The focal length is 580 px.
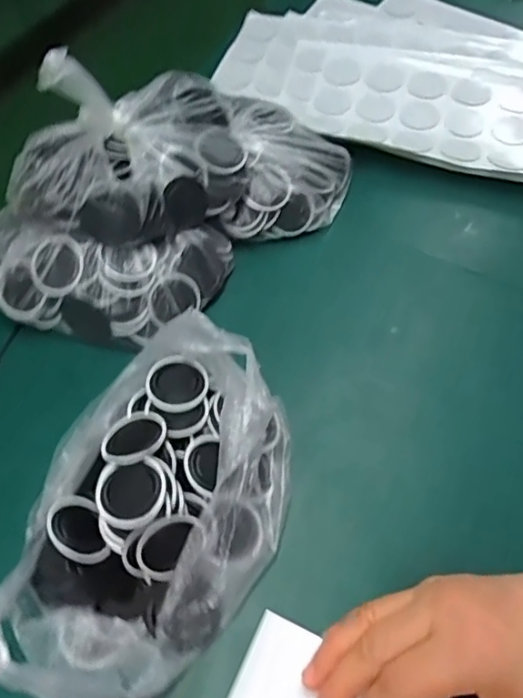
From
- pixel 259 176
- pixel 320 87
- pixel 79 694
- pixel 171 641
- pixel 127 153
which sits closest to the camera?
pixel 79 694

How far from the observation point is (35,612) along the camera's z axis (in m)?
0.314

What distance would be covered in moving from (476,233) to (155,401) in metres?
0.294

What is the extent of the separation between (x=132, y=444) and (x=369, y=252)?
24.3 centimetres

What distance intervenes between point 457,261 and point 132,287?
25.1cm

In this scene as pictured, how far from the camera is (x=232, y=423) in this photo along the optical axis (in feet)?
1.057

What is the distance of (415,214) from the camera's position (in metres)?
0.474

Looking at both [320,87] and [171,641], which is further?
[320,87]

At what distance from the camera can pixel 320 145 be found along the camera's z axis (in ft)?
1.560

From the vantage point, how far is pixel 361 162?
489 mm

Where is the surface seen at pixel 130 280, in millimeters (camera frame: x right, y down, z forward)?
(-89, -46, 395)

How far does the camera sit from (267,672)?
30.7 cm

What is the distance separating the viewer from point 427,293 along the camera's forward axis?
446 mm

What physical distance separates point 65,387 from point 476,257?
13.27 inches

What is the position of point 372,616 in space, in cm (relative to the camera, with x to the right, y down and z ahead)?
(5.6, 13.4, 28.7)

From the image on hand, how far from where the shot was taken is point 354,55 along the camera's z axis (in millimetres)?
576

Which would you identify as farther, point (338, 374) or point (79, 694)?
point (338, 374)

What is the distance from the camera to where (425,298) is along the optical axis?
1.460ft

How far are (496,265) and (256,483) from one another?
0.261 metres

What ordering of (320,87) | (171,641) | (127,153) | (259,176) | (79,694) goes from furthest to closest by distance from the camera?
(320,87) → (259,176) → (127,153) → (171,641) → (79,694)

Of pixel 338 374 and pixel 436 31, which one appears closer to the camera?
pixel 338 374

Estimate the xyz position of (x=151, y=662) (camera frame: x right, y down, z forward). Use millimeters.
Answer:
(-56, 159, 291)

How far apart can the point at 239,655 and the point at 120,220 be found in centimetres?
27.7
